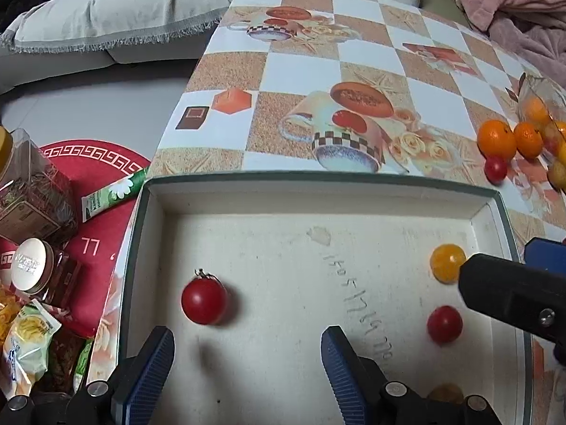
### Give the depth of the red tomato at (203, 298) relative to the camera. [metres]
~0.127 metres.

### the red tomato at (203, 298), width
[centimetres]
~2.1 centimetres.

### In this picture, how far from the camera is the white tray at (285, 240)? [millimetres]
~155 millimetres.

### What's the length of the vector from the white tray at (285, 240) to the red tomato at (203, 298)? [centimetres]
~5.5 centimetres.

